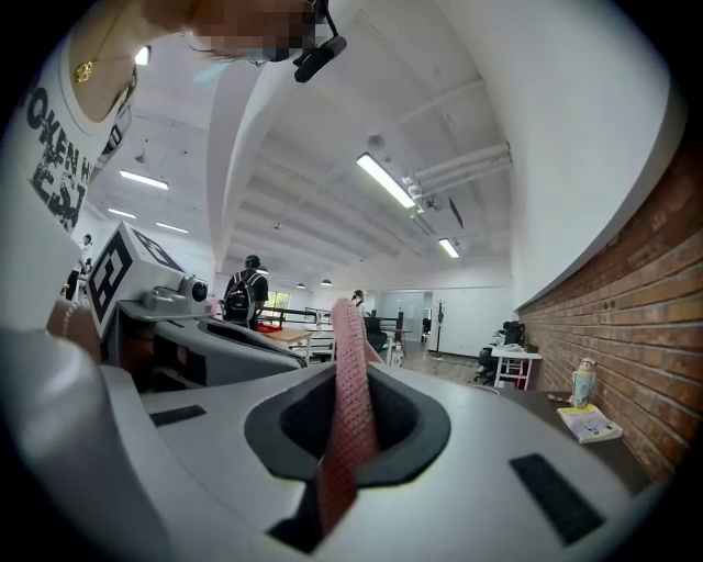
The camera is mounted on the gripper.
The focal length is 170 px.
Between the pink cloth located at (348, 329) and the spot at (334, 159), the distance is 2.9 metres.
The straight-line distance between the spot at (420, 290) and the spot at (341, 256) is 3.3 metres.
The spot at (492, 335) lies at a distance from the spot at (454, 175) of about 4.7 metres.
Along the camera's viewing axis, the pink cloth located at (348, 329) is 0.1 metres out.
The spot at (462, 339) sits 4.5 metres from the camera.
